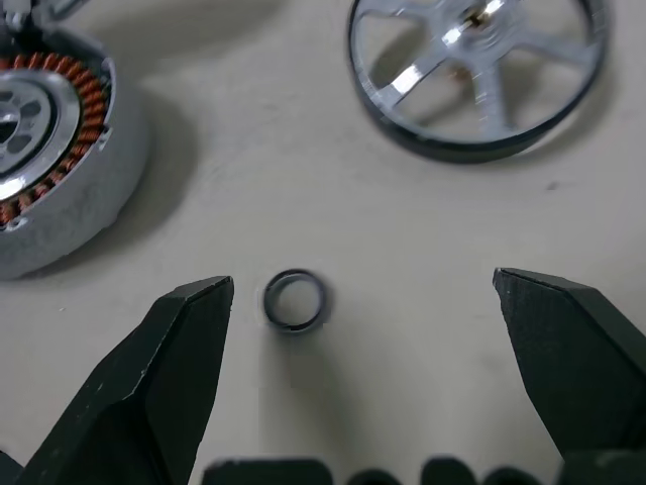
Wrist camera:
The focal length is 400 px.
Taking depth into account, the surface at (148, 366) and the surface at (357, 117) are 116 mm apart.
Along the camera's viewing axis, the surface at (357, 117) is 147 mm out.
Looking through the camera, the surface at (174, 312) is about 72 mm away.
From the viewpoint of this photo, the surface at (312, 322) is 118 mm away.
